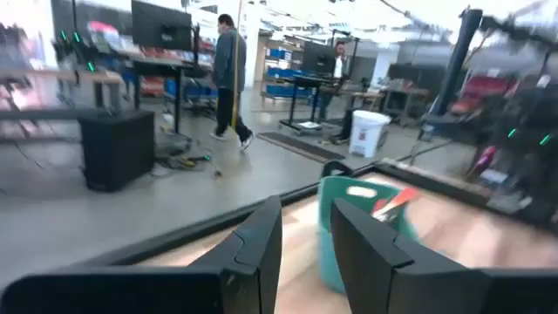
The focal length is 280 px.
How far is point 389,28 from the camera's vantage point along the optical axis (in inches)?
199.97

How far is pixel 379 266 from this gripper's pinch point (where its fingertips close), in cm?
4.6

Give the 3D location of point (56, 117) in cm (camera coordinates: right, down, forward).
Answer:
(-166.2, -31.3, 206.1)

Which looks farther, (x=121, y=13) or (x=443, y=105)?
(x=121, y=13)

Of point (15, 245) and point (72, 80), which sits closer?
point (15, 245)

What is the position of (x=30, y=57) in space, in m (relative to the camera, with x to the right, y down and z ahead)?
(-2.105, -0.859, 2.341)

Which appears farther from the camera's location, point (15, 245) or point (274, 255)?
point (15, 245)

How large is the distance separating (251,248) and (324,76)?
4744mm

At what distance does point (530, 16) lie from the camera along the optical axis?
1.100m

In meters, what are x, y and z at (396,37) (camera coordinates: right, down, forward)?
(2.088, -2.213, 5.099)

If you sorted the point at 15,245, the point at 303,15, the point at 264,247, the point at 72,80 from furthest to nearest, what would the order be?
the point at 303,15 > the point at 72,80 > the point at 15,245 > the point at 264,247

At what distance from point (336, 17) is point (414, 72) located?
177.9 cm

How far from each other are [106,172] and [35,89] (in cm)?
108.6

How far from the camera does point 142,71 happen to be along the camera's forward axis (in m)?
2.956

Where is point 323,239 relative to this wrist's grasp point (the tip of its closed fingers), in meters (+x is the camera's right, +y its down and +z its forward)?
(0.037, 0.072, 0.212)

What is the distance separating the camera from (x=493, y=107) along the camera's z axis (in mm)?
563

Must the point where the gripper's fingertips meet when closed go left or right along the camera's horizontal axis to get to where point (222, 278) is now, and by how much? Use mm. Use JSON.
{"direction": "left", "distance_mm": 17}

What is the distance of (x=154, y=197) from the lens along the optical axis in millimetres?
2186

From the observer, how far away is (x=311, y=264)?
0.379 meters

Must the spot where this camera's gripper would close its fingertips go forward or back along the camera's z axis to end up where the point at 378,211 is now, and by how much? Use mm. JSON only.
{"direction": "forward", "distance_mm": 331}

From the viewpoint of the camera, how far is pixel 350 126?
15.102 ft

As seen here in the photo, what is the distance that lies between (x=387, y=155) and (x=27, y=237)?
12.901 feet

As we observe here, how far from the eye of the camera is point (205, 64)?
14.230 feet

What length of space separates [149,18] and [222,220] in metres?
3.079

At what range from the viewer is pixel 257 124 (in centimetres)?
503.6

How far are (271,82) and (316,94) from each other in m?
1.045

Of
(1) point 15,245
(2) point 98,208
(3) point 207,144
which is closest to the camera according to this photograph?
(1) point 15,245
